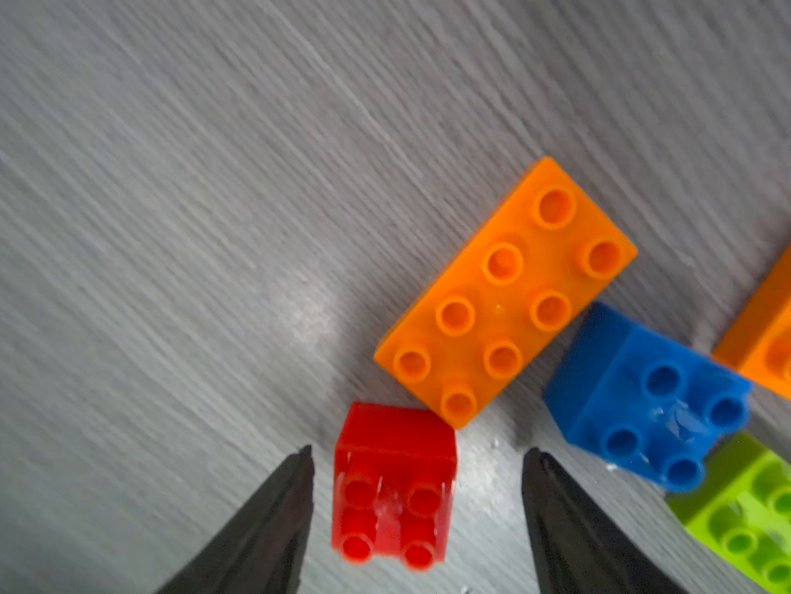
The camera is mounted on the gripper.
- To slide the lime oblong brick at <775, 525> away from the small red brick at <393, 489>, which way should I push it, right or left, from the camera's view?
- right
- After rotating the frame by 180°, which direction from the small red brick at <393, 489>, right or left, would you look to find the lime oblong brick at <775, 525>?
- left
